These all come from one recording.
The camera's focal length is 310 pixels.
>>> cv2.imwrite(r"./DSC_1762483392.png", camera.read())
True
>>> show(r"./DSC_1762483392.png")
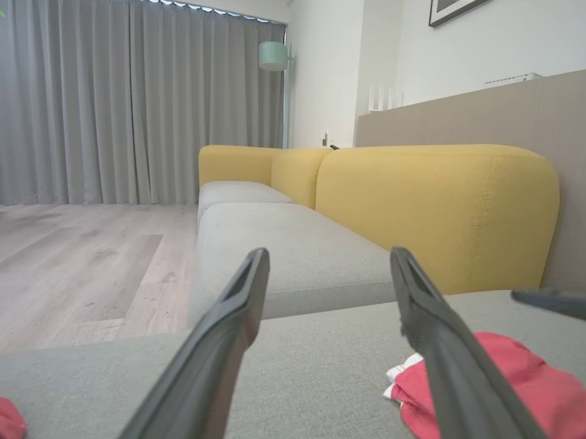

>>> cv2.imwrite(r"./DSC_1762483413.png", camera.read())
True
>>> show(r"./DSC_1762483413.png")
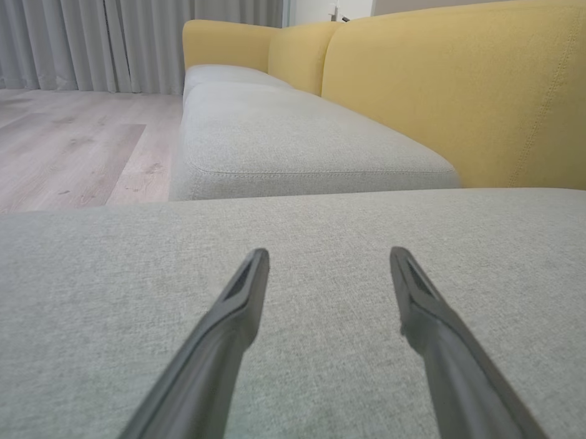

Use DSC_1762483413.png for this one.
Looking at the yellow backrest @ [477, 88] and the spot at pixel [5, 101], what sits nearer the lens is the yellow backrest @ [477, 88].
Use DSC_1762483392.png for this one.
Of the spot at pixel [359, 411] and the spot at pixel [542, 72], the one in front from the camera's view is the spot at pixel [359, 411].
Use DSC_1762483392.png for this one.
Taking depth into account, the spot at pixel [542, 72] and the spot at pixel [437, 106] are 39 centimeters apart.
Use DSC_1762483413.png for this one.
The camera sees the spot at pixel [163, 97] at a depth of 309 centimeters.
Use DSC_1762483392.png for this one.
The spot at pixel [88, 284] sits 146 centimeters from the camera.
